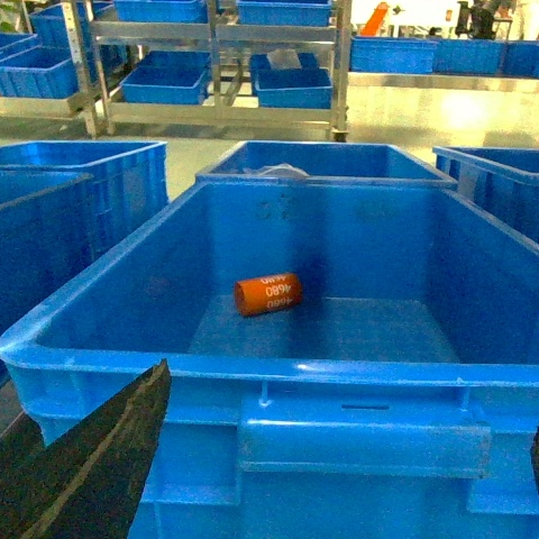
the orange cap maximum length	86 mm
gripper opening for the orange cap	46 mm
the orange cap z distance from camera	565 mm
